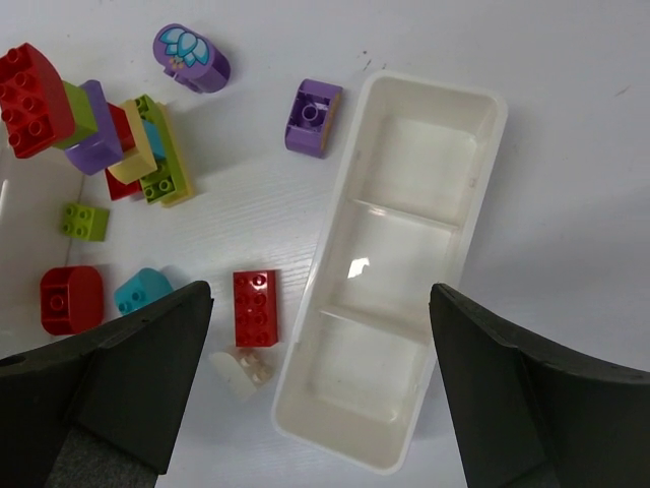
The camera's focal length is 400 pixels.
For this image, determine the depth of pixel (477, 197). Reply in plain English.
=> I'd estimate 26.1 cm.
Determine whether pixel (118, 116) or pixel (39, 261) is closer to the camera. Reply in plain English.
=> Pixel (118, 116) is nearer the lens.
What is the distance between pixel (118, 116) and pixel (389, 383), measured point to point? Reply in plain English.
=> Roughly 29.8 cm.
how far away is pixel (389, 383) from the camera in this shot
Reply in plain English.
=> 32.3 cm or so.
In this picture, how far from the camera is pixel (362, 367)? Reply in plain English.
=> I'd say 32.8 cm.
